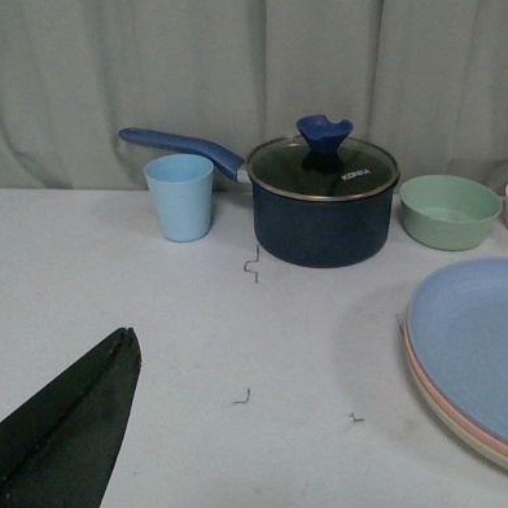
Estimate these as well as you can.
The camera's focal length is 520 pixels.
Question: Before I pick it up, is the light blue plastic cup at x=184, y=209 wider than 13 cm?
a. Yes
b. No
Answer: b

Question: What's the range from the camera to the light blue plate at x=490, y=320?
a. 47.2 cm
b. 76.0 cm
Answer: a

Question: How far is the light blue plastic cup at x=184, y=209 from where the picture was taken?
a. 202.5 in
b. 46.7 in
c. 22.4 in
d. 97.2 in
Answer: c

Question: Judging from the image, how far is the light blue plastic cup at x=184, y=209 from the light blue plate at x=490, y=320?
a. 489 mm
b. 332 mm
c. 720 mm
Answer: b

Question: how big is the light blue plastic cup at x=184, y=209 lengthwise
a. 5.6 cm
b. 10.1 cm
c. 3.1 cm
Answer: b

